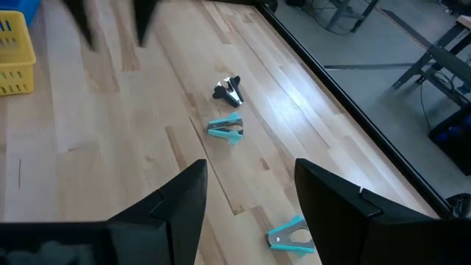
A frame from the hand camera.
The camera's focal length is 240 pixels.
> Side of the yellow basket @ [15, 65] with respect to the end effector: left or right? Reply in plain English.
Looks like left.
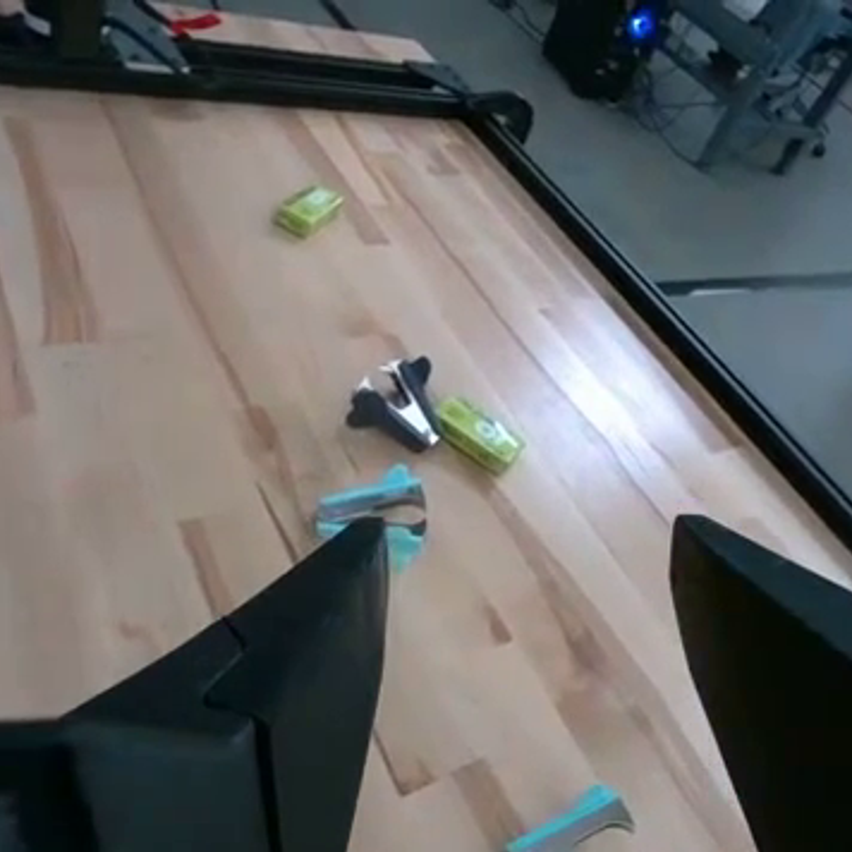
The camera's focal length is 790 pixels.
> Side of the dark remover @ [400, 400] with respect to the end effector: left or right? Reply in plain English.
Looks like left.
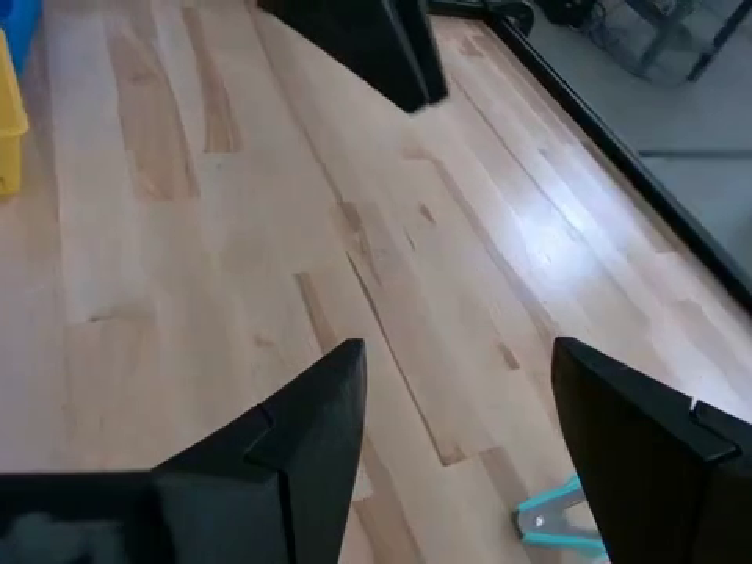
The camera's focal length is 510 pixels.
> Side of the remover @ [555, 514] with respect to the end effector: left or right? Reply in plain English.
Looks like right.
